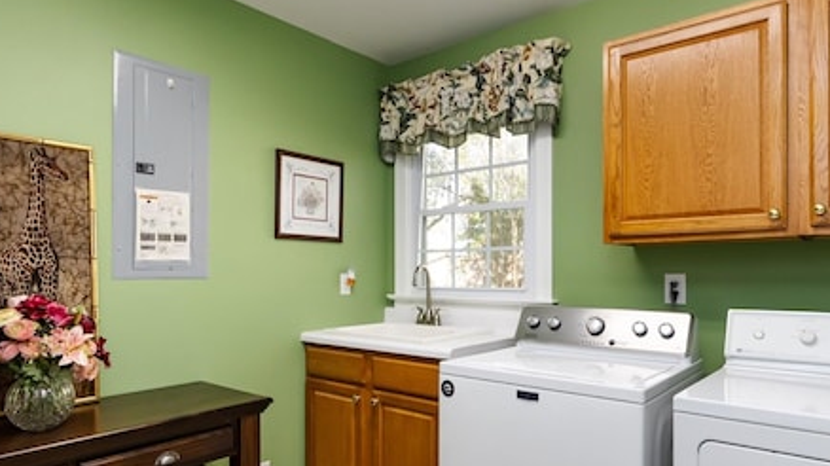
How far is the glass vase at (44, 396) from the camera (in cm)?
159.8
